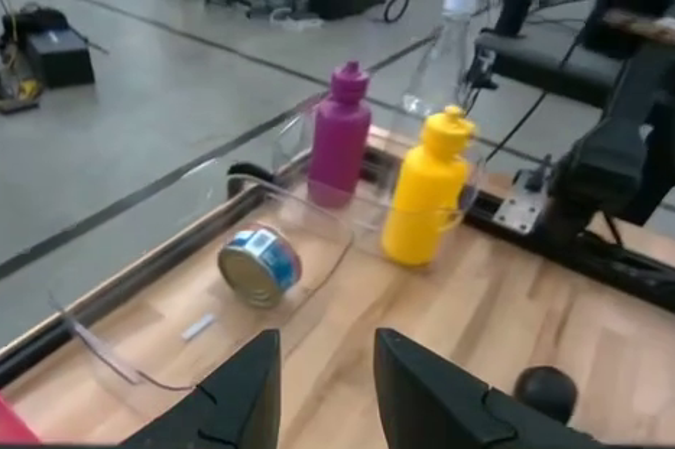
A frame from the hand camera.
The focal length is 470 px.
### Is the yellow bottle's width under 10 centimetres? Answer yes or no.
Yes

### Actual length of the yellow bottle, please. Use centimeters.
19.4

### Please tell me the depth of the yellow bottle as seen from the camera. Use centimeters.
51.0

